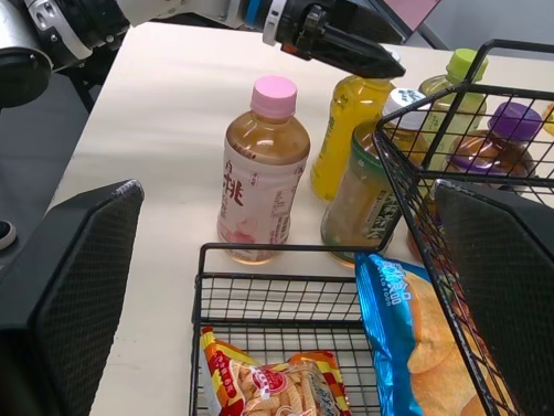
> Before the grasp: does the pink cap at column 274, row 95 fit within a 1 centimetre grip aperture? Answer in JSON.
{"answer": false}
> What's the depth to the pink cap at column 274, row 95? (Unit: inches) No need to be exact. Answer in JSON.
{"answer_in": 11}
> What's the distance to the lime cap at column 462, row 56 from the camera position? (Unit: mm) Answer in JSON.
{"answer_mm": 345}
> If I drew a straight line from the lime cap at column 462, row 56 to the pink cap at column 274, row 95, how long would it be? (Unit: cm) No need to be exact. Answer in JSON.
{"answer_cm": 17}
